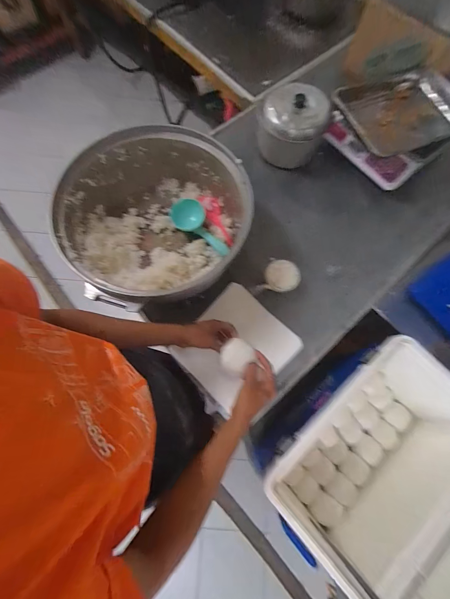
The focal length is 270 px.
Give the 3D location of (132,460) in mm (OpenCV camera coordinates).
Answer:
(-109, 189, 322)

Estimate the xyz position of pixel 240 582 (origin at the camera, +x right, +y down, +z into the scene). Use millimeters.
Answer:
(71, 1265, 1225)

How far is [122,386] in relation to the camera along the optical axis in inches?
16.51

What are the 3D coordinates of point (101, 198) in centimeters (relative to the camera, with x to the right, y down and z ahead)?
(-35.7, -29.1, 79.0)

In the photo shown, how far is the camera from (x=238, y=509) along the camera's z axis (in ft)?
4.145

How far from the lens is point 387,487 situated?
0.732 metres

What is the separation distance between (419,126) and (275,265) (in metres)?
0.704

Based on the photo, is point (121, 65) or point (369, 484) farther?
point (121, 65)

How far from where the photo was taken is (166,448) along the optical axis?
54.2 cm

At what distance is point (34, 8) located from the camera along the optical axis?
1595mm

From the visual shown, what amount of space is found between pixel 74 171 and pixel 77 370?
562 mm

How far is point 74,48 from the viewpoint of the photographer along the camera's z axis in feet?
5.732

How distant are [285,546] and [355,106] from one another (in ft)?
5.693

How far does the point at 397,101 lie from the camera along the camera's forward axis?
923 mm

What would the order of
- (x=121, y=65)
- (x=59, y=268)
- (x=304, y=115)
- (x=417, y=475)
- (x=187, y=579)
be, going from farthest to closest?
(x=121, y=65), (x=59, y=268), (x=187, y=579), (x=304, y=115), (x=417, y=475)

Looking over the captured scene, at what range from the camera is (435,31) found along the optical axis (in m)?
0.859

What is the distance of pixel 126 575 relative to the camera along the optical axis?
272 millimetres

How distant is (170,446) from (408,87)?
1.269 meters

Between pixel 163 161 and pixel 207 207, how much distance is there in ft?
0.582

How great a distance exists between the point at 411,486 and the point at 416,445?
0.343 feet

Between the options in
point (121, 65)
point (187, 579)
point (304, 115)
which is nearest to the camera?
point (304, 115)

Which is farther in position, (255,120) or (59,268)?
(59,268)

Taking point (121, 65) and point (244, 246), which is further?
point (121, 65)
